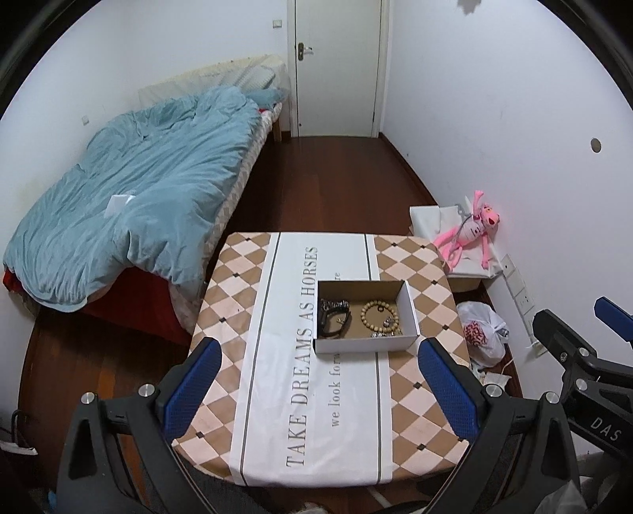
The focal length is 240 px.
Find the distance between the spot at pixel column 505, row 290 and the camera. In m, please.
That's 0.806 m.
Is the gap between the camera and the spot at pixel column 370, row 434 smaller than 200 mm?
No.
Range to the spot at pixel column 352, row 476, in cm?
Close to 28.3 cm.
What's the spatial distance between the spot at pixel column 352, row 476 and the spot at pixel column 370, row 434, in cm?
About 8.2 cm.
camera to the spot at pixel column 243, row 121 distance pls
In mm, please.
It's 1014 mm away.
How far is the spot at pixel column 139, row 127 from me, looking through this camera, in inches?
50.3 in.
